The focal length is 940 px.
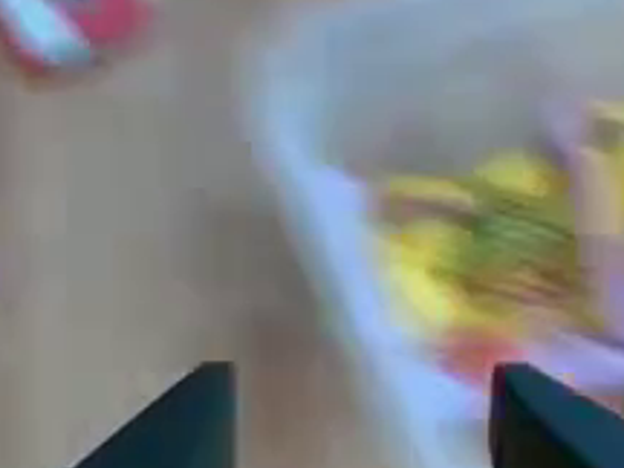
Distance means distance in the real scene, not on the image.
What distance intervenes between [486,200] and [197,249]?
0.09 meters

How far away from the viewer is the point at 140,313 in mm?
261

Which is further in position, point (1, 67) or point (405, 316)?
point (1, 67)

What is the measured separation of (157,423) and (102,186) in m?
0.21

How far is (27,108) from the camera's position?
30.2 cm

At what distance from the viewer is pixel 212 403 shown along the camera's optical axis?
0.09m

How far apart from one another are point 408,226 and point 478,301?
31 millimetres

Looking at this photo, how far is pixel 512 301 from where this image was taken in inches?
10.00

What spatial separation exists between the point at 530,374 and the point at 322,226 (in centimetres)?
17.0

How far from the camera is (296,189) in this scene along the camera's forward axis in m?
0.28

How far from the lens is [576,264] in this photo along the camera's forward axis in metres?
0.26

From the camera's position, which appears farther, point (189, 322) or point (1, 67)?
point (1, 67)

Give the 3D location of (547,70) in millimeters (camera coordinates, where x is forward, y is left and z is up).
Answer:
(297, -74, 51)

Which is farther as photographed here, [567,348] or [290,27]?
[290,27]

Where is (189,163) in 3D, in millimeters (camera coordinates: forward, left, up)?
(287, 38, 22)

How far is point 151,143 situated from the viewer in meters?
0.29

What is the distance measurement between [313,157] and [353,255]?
37 millimetres

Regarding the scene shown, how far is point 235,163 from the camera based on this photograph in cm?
28.6

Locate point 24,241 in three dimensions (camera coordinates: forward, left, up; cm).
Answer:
(27.5, 8.5, -0.2)

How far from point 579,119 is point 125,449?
0.23 m

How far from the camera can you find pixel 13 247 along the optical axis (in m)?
0.27
